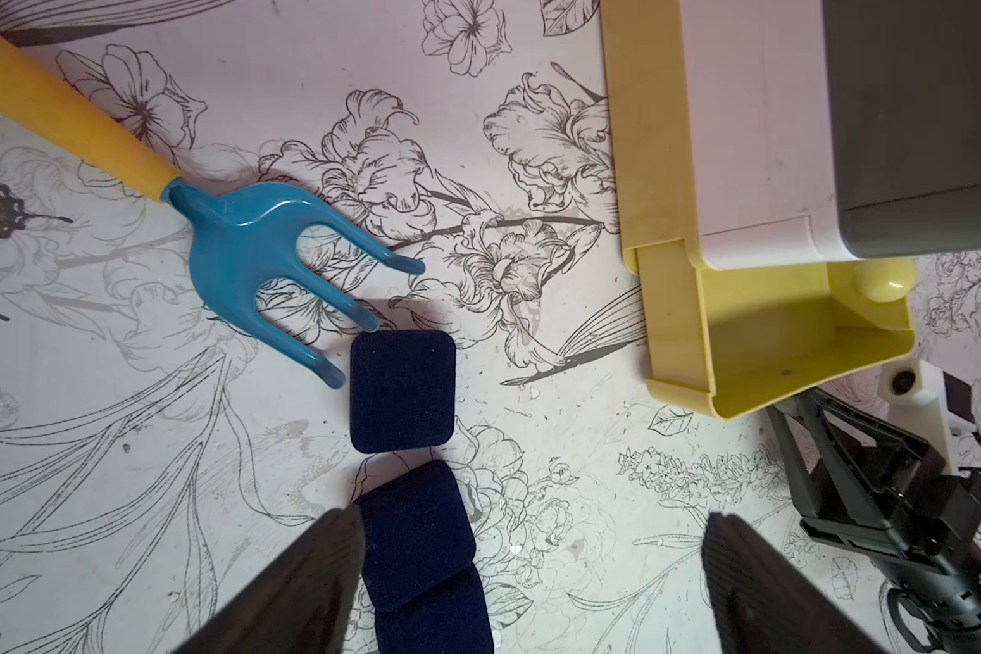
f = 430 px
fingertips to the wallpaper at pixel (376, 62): 24.2cm.
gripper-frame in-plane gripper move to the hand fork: Left 14.1cm, up 2.2cm.
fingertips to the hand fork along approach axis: 13.9cm.
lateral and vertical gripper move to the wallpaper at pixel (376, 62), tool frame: Left 9.0cm, up 8.8cm.
